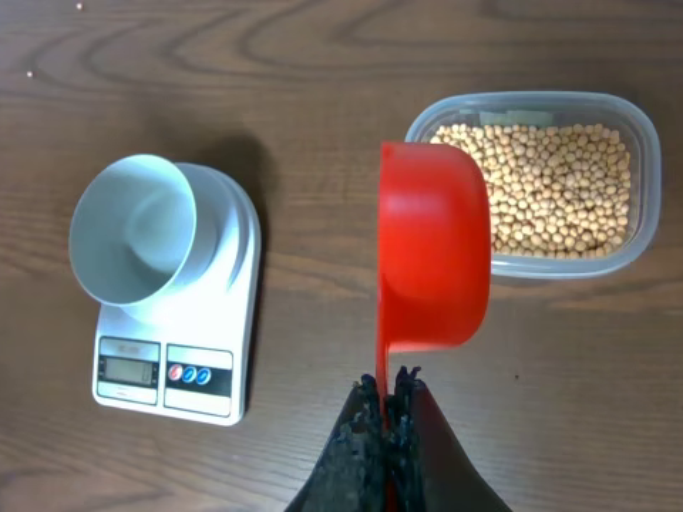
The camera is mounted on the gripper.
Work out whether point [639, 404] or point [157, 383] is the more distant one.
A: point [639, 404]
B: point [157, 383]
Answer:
B
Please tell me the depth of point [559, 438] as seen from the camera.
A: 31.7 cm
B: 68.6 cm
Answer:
A
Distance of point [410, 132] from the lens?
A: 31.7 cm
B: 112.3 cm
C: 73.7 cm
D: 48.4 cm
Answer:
A
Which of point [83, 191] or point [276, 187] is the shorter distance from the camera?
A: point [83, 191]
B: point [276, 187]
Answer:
B
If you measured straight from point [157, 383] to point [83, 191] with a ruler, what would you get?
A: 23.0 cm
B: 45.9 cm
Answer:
A
